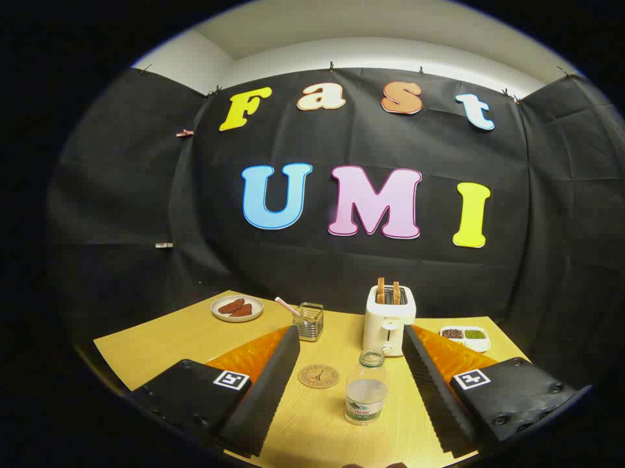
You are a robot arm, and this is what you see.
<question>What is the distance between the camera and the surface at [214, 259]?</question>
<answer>I'd say 101.0 centimeters.</answer>
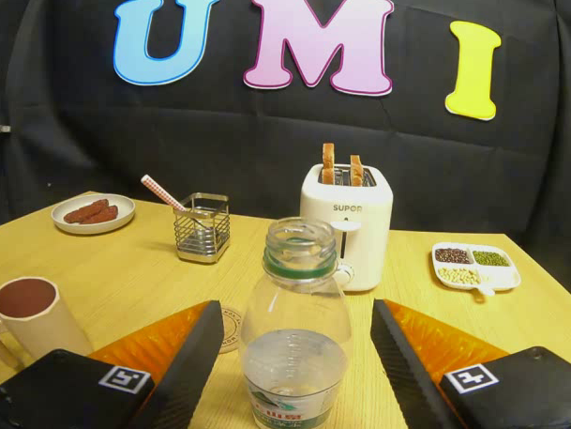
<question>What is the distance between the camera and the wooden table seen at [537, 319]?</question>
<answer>I'd say 29.5 centimeters.</answer>
